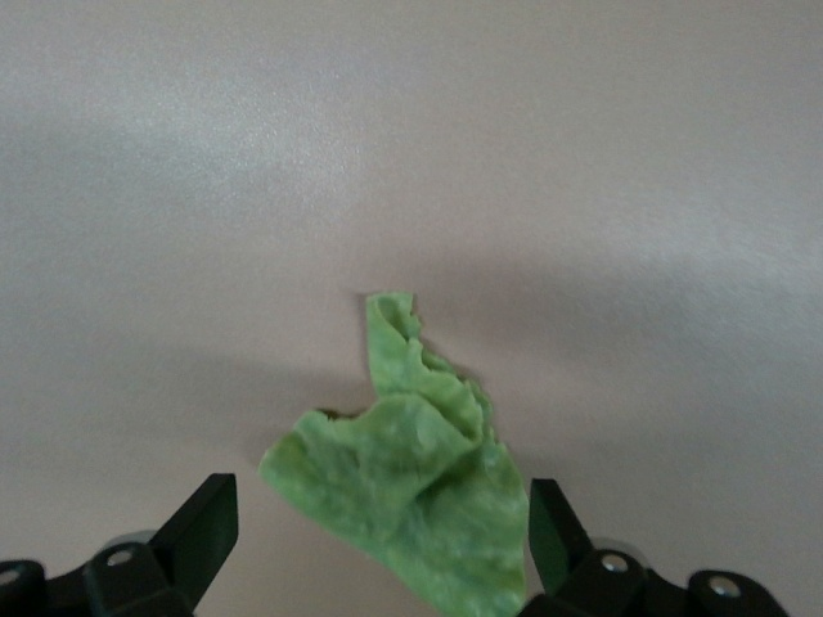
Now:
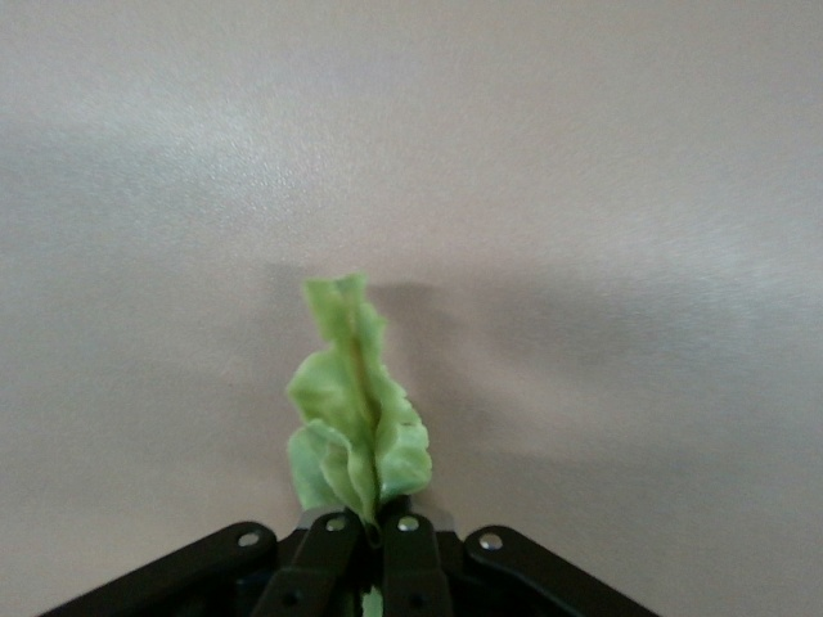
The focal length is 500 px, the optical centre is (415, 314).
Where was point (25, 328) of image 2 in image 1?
[117, 307]
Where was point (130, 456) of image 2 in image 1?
[215, 428]
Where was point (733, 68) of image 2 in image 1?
[795, 54]
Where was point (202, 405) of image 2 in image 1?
[284, 378]
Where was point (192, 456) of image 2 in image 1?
[274, 427]
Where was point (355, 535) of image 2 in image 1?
on the gripper
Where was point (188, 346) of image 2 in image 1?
[271, 323]
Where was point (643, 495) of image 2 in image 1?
[698, 459]
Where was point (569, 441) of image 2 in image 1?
[629, 409]
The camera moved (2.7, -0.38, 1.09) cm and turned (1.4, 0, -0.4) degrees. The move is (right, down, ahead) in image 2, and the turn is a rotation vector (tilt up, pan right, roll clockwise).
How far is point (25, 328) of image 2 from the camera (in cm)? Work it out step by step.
Match in image 1: (117, 307)
Lens distortion: small
With the camera's turn undone = (117, 307) rotated by (-1.4, 0, 0.4) degrees = (117, 317)
Parallax in x = 117 − 25 = 92 px
Pixels from centre = 117 − 415 = -298 px
Depth = (focal length × move right − pixels from centre × move ahead) ÷ parallax = (500 × 2.7 − (-298) × 1.09) ÷ 92 = (1350 − (-324.82)) ÷ 92 = 1674.82 ÷ 92 = 18.2 cm
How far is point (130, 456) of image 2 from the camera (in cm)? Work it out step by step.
Match in image 1: (215, 428)
Lens distortion: small
With the camera's turn undone = (215, 428) rotated by (-1.4, 0, 0.4) degrees = (213, 440)
Parallax in x = 213 − 130 = 83 px
Pixels from centre = 213 − 415 = -202 px
Depth = (focal length × move right − pixels from centre × move ahead) ÷ parallax = (500 × 2.7 − (-202) × 1.09) ÷ 83 = (1350 − (-220.18)) ÷ 83 = 1570.18 ÷ 83 = 18.9 cm
